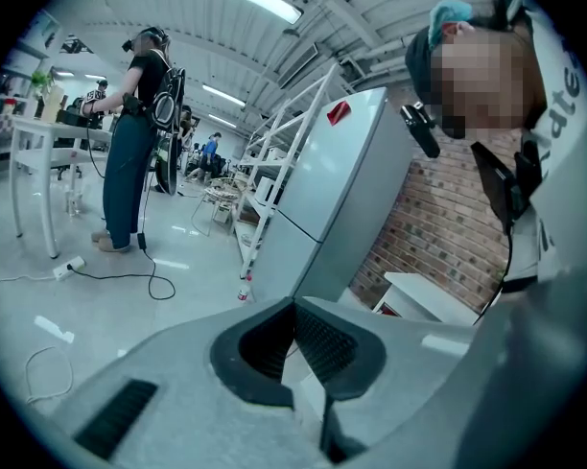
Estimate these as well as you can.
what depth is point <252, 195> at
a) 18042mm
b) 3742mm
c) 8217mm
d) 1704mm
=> d
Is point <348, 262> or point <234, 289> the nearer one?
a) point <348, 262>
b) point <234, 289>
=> a
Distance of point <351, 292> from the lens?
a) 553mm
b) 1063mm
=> b
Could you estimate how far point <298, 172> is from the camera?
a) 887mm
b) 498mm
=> a
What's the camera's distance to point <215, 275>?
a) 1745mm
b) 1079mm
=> b
